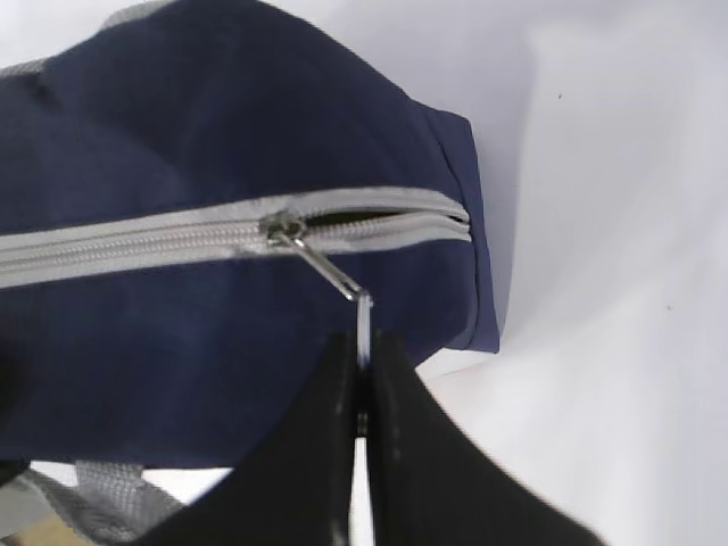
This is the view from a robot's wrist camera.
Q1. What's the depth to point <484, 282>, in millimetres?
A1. about 303 millimetres

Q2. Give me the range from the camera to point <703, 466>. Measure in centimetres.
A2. about 26.8 centimetres

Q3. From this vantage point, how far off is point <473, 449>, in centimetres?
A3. about 7.7 centimetres

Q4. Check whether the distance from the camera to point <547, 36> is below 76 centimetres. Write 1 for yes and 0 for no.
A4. 1

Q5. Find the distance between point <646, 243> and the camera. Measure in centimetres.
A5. about 28.2 centimetres

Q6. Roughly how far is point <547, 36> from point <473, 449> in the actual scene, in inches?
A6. about 11.2 inches

